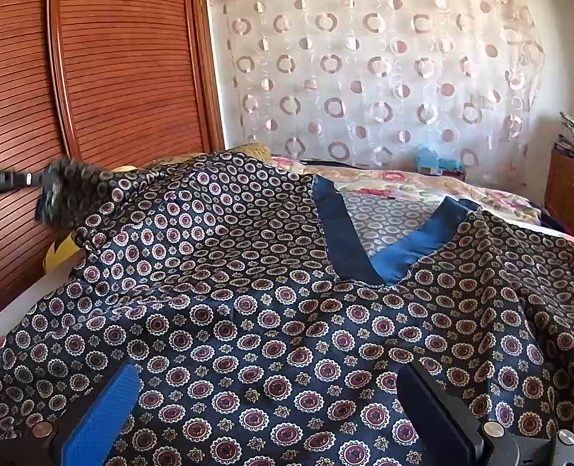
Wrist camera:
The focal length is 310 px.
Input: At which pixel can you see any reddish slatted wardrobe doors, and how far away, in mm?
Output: column 112, row 65, 841 mm
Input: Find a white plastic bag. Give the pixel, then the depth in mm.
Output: No white plastic bag in view, so I can't say.
